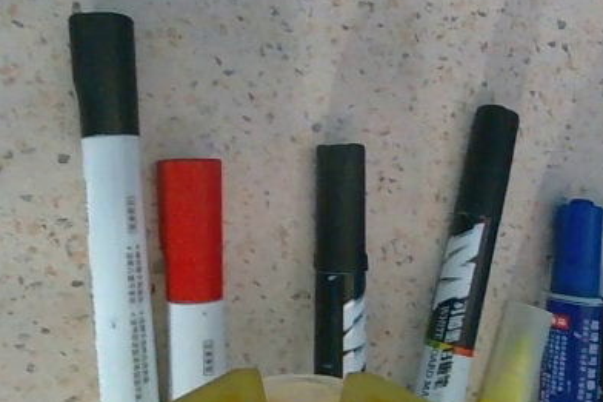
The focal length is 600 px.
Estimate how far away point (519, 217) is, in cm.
21.7
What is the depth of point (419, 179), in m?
0.20
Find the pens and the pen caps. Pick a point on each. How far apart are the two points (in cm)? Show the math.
Pens: pixel (340, 267), depth ≈ 17.4 cm
Pen caps: pixel (189, 228), depth ≈ 15.7 cm
Gap across the image ≈ 4.3 cm
Depth gap = 17.4 − 15.7 = 1.7 cm
Total distance = √(gap across the image² + depth gap²) = √(4.3² + 1.7²) = 4.6 cm
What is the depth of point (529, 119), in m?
0.22
